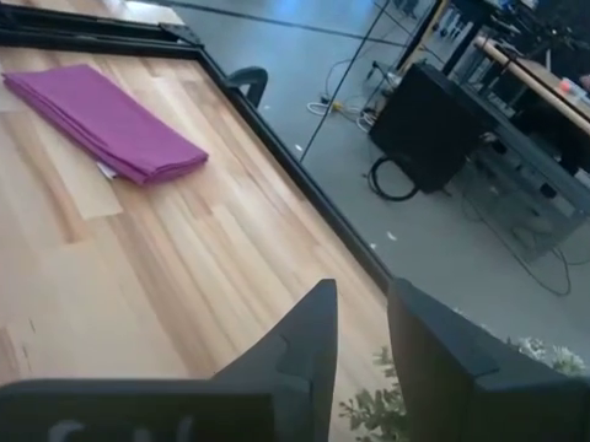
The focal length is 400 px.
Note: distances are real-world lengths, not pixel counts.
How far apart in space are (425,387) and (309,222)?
49.8 centimetres

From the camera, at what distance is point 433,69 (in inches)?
91.96

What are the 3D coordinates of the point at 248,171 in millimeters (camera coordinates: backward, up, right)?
(-593, 73, -66)

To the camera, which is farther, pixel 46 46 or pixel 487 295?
pixel 487 295

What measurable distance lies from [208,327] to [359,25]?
4.440 meters

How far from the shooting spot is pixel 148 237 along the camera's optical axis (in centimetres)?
44.8

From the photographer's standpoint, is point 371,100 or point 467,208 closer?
point 467,208

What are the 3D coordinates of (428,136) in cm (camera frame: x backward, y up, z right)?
(-235.7, 51.3, 81.3)

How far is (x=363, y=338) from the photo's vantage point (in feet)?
1.559

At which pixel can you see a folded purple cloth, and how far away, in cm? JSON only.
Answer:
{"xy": [106, 120], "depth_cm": 52.0}

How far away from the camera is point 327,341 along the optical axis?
7.2 centimetres

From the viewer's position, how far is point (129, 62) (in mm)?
650

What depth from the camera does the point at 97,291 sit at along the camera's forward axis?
0.387 metres

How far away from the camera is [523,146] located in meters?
2.274

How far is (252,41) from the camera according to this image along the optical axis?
2938mm

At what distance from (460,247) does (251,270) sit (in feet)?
6.834

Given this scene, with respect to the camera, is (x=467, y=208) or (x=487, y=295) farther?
(x=467, y=208)

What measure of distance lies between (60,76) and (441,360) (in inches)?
24.42
